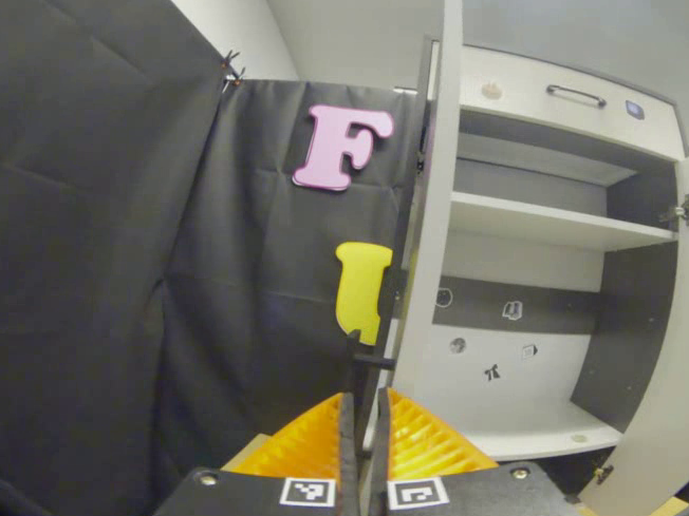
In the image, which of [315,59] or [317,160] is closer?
[317,160]

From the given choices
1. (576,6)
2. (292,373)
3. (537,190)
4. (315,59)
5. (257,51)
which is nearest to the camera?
(537,190)

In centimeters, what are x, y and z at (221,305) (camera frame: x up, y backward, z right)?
(-15.9, -91.1, -35.0)

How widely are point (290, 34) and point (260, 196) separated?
2.52 metres

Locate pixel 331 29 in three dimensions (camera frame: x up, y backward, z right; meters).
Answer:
(2.194, -2.247, -0.145)

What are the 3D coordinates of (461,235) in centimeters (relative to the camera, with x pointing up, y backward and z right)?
(5.1, -69.1, 25.0)

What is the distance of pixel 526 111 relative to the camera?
433 millimetres

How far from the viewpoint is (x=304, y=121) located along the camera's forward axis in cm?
102.0

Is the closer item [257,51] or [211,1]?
[211,1]

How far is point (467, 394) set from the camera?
688mm

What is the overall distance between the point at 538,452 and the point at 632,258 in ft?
1.61

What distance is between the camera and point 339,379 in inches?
34.78

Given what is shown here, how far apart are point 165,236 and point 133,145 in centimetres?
30.6

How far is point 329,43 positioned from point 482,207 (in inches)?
115.10

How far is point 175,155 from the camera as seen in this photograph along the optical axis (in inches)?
34.43

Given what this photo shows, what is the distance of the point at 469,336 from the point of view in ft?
2.26

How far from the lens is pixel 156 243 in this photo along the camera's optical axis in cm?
83.5

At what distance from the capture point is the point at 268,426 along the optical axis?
2.970 ft

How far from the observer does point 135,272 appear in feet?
2.49

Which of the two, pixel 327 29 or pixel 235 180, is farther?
pixel 327 29

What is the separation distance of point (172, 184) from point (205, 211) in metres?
0.14

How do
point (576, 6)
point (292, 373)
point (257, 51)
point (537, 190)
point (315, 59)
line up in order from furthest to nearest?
point (315, 59) > point (257, 51) > point (576, 6) > point (292, 373) > point (537, 190)

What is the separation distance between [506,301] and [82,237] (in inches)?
37.89
